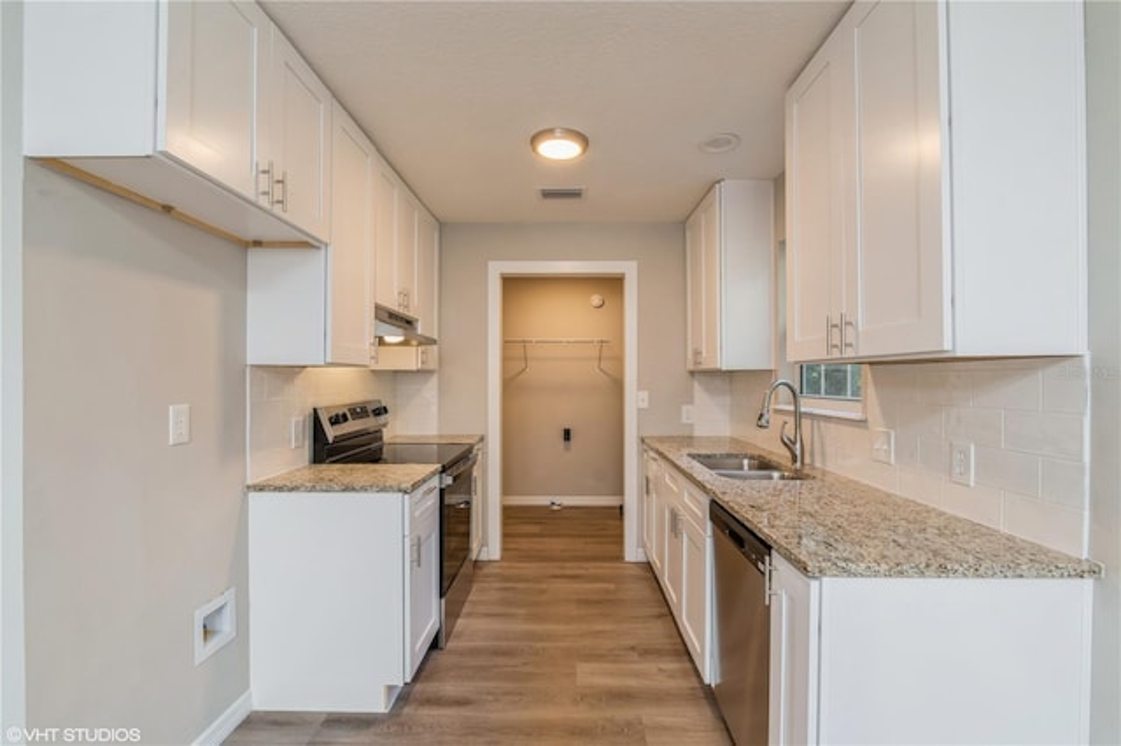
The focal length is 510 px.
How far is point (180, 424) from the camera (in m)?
1.604
